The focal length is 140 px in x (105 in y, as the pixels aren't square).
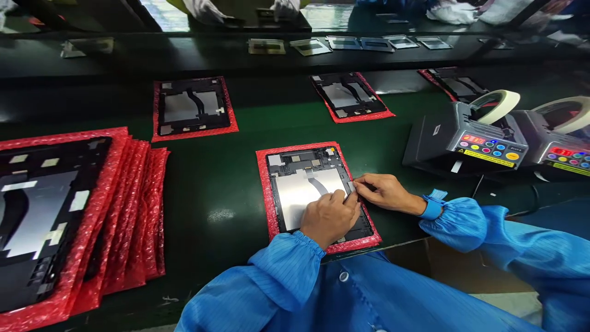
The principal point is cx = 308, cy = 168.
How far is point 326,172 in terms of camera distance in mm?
310

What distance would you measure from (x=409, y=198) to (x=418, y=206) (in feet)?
0.067

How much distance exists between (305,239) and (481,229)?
0.242 m

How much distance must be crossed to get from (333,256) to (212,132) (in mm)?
444

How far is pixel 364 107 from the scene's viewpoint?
1.413 feet

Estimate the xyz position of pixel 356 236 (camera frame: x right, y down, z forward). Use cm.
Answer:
(8.6, 16.3, 25.9)

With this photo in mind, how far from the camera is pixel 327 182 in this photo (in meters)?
0.303

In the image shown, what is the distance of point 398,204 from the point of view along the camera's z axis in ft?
0.786

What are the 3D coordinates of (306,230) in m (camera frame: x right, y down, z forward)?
(-0.003, 0.132, 0.230)

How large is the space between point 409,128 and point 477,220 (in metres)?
0.317

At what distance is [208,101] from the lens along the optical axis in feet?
1.311

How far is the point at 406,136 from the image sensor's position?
388mm

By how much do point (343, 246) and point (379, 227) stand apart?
10.7 centimetres

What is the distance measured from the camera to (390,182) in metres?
0.242

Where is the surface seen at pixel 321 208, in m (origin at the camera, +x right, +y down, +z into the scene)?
(0.022, 0.088, 0.231)

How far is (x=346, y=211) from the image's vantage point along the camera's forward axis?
22.0 centimetres

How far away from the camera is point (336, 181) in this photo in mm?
306

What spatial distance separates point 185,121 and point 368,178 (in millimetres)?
465
